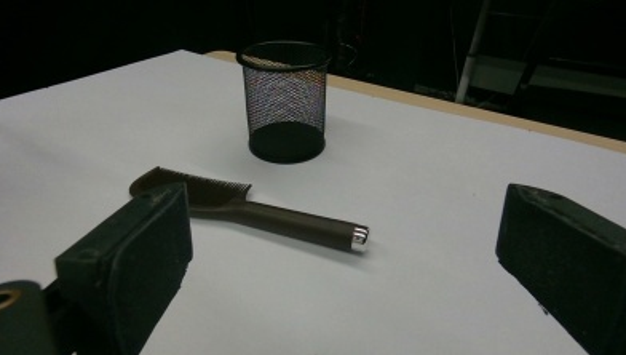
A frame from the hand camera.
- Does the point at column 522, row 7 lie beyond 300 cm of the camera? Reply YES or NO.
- NO
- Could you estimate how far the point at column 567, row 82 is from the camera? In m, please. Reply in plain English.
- The range from the camera to the point at column 567, row 82 is 1.387 m.
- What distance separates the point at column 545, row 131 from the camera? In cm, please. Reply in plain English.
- The point at column 545, row 131 lies at roughly 45.9 cm from the camera.
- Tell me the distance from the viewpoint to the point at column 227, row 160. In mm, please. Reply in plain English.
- The point at column 227, row 160 lies at roughly 353 mm from the camera.
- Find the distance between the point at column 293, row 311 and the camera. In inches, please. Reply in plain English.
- In this image, the depth of the point at column 293, row 311 is roughly 8.5 in.
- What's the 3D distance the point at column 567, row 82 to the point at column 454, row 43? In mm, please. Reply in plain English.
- In the real scene, the point at column 567, row 82 and the point at column 454, row 43 are separated by 523 mm, point to point.
